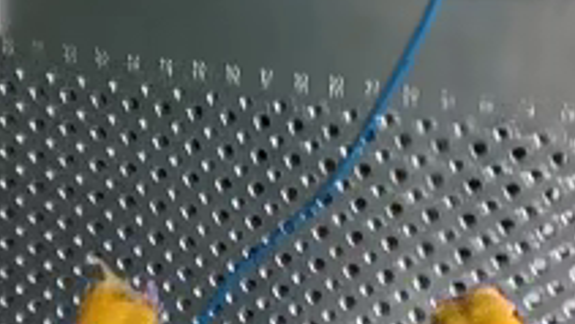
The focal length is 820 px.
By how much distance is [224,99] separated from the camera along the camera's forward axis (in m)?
0.46

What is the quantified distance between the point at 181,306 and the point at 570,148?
0.24 meters

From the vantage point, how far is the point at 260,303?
0.49m

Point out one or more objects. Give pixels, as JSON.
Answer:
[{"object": "cable", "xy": [347, 162]}]

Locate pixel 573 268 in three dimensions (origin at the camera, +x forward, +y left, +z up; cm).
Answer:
(43.4, -15.2, -5.6)

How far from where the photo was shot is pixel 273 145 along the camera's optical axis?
462 mm

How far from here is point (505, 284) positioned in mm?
445

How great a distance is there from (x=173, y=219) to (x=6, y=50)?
5.53 inches

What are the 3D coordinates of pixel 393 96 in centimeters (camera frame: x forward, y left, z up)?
(43.9, -5.7, 3.5)

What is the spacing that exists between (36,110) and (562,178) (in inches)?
11.95

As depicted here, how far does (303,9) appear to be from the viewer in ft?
1.45

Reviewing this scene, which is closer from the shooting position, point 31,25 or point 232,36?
point 232,36

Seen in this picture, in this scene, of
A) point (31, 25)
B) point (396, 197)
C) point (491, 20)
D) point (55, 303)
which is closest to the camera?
point (491, 20)

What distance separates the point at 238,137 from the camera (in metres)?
0.47

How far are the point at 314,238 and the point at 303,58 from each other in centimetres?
10.2

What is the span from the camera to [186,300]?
0.50 meters

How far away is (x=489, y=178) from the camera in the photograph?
1.428 feet

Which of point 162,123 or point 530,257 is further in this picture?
point 162,123
